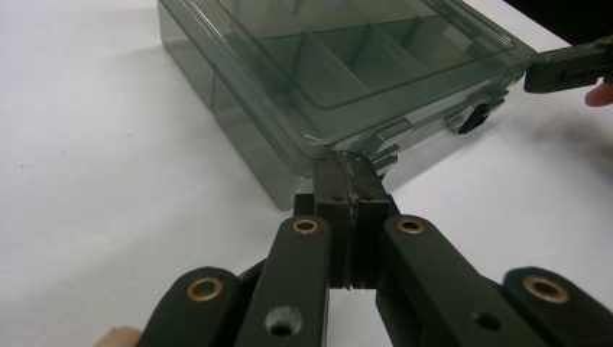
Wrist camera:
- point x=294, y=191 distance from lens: 0.116m
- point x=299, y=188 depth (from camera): 0.113m
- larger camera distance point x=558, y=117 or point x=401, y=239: point x=558, y=117
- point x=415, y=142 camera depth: 0.191m
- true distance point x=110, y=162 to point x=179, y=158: 0.027m
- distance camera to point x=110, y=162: 0.128m
